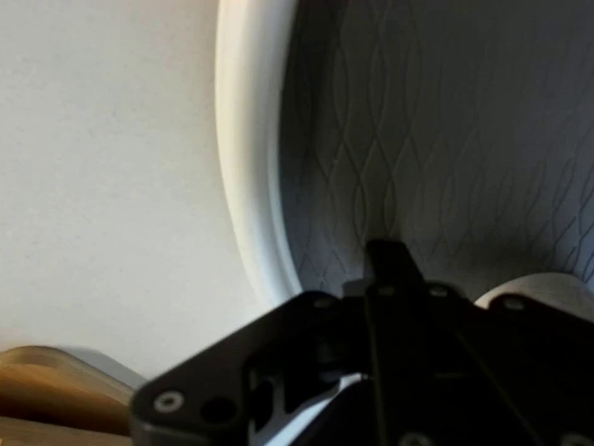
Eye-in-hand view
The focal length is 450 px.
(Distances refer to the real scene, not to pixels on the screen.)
Question: Give me the direct distance from the point at 75,278 to the point at 1,101.
Answer: Looks like 0.082m.

Question: Estimate how far from the lens the point at 75,278 is.
Answer: Roughly 0.198m from the viewpoint.

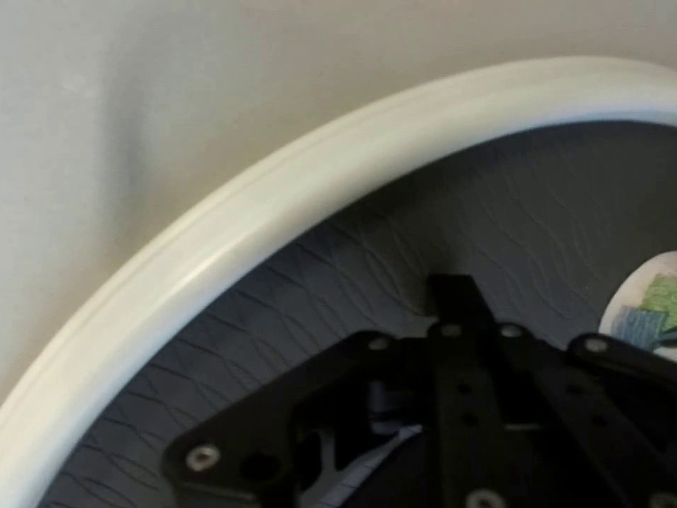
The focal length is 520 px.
Question: Give me the direct distance from the point at 237,67 to the point at 563,39.
Answer: Looks like 0.111m.

Question: Estimate how far from the lens the point at 563,39 is.
Answer: Roughly 0.174m from the viewpoint.

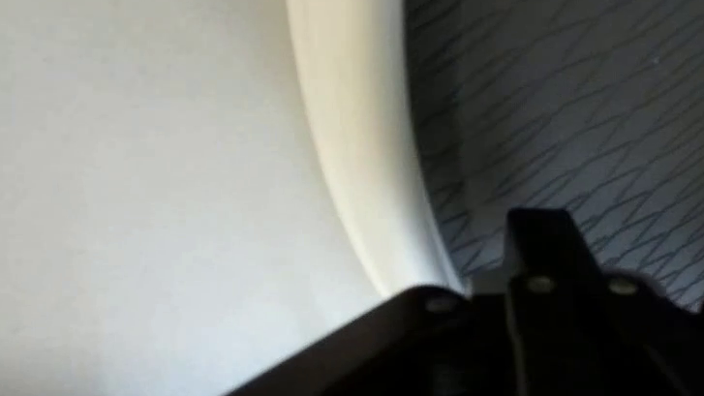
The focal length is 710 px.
Question: Give me the direct distance from the point at 586,1 to the point at 694,254.
Answer: Looks like 0.110m.

Question: Estimate how far from the lens the point at 538,33 is.
Answer: Roughly 0.159m from the viewpoint.

